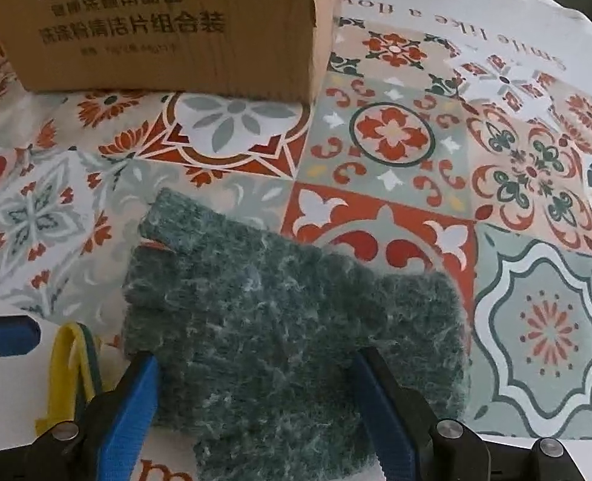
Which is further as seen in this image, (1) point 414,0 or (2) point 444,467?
(1) point 414,0

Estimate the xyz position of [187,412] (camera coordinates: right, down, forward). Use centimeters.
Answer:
(-3.3, 5.4, 10.5)

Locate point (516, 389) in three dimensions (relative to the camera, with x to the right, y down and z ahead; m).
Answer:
(0.097, 0.062, 0.132)

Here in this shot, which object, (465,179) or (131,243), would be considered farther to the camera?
(465,179)

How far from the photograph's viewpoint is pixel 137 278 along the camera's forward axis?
0.399 ft

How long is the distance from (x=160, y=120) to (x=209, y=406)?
6.67 inches

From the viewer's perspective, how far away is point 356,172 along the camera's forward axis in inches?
7.33

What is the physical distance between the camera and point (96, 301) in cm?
14.9

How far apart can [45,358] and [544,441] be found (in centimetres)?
18.6

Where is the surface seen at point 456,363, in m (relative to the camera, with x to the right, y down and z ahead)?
(0.054, 0.040, 0.111)

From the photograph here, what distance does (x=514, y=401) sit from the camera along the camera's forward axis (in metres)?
0.130

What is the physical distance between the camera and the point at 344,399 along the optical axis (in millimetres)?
108

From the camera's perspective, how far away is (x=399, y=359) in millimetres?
111

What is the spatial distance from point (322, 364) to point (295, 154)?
0.116 m

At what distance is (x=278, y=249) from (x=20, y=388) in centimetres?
13.3

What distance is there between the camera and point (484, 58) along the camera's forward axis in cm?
25.6

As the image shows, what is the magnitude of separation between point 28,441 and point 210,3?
0.731 ft

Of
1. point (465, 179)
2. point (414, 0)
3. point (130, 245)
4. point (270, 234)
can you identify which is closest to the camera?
point (270, 234)

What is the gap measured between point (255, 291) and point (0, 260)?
0.502 feet

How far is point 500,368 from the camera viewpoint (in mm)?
137

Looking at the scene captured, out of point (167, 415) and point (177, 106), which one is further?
point (177, 106)

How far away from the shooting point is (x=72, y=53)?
7.47 inches

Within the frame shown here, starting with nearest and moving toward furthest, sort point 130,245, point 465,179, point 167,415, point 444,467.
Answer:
point 444,467 < point 167,415 < point 130,245 < point 465,179
